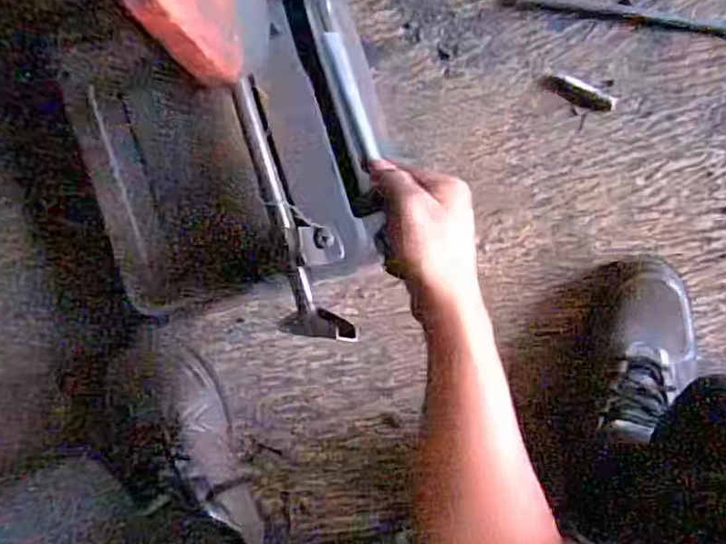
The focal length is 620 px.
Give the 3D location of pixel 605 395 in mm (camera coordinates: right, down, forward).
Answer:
(213, 108, 508)

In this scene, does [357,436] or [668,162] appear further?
[357,436]

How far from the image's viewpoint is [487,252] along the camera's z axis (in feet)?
1.98

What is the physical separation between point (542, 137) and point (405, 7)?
0.18 metres

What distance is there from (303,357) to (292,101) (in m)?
0.25

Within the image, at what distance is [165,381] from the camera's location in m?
0.61

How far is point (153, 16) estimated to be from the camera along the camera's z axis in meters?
0.26

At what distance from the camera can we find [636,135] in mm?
573

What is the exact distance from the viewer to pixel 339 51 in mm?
432

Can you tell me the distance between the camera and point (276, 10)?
57.3 cm

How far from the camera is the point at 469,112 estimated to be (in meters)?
0.61

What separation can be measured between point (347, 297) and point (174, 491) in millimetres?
231

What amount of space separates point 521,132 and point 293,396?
35.3 cm

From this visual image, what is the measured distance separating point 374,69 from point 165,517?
1.461 feet

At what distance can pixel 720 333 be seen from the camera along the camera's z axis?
561 mm

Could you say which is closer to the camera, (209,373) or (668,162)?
(668,162)

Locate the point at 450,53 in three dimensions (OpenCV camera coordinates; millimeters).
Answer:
(89, -215, 611)

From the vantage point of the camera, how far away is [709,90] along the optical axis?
55.7 cm

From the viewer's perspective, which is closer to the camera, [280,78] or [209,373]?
[280,78]

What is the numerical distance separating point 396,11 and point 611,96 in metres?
0.23

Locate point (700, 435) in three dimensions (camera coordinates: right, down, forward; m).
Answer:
(0.252, 0.122, 0.417)
